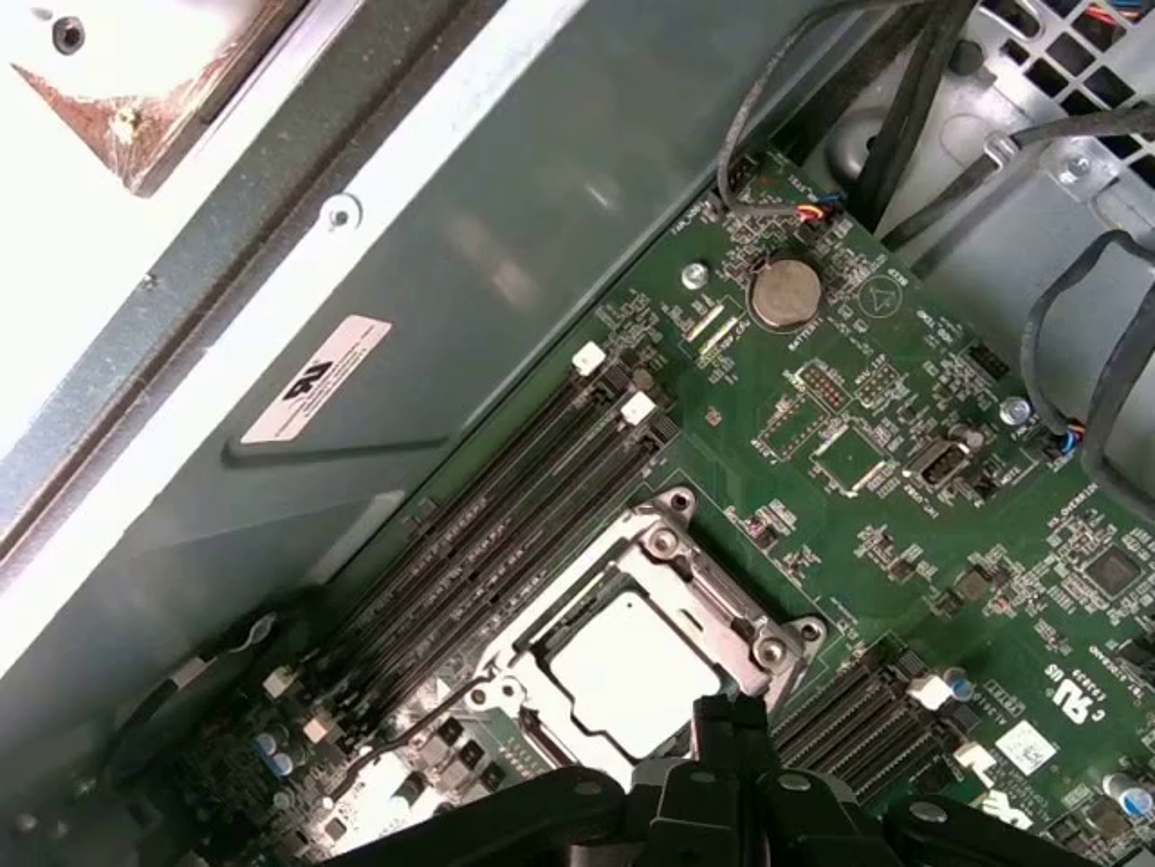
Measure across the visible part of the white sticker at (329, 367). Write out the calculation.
True span ≈ 2.9 cm
Edge pixels: (265, 441), (370, 320)
Span in the image = √((370 − 265)² + (441 − 320)²) = 160 px
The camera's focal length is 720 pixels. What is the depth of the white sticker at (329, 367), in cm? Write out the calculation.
Depth = focal length × true span / span in the image = 720 × 2.9 / 160 = 13.1 cm
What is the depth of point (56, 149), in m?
0.274
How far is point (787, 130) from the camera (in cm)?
22.2
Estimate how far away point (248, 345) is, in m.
0.083
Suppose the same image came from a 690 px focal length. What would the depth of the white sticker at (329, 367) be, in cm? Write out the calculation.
Depth = focal length × true span / span in the image = 690 × 2.9 / 160 = 12.5 cm
